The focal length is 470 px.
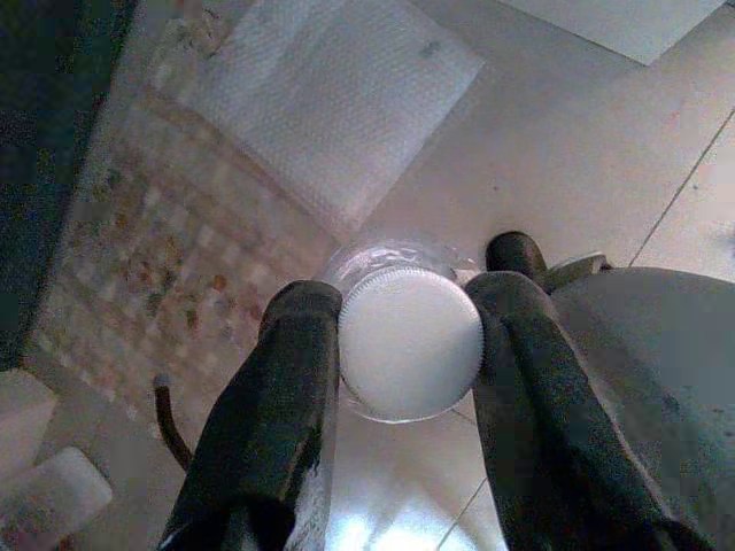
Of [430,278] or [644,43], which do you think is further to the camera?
[644,43]

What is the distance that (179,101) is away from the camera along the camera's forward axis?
2.232ft

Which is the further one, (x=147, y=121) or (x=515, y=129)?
(x=147, y=121)

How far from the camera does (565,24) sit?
0.541 m

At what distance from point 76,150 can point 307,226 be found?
0.384 meters

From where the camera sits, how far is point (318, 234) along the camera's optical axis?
25.96 inches

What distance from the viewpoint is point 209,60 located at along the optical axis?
65.6 cm

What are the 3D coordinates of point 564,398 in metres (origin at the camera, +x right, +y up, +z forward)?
(0.025, -0.016, 0.062)

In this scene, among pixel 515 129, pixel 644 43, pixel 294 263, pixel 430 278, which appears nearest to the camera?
pixel 430 278

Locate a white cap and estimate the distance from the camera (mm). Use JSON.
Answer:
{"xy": [410, 349], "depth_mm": 89}

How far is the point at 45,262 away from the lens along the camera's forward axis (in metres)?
0.772

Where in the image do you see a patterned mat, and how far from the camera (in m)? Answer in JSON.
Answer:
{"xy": [149, 264], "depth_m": 0.742}

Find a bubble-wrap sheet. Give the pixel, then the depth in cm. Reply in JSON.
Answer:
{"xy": [333, 93], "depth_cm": 61.8}

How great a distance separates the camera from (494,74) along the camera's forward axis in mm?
575

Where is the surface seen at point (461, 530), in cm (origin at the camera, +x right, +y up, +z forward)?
(12.8, -36.5, 67.6)

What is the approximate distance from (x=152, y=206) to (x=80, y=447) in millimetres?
461

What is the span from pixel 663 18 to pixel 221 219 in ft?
1.906

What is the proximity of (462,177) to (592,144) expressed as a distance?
158 millimetres

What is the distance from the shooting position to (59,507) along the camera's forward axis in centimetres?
79.5

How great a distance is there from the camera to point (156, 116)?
0.694 meters
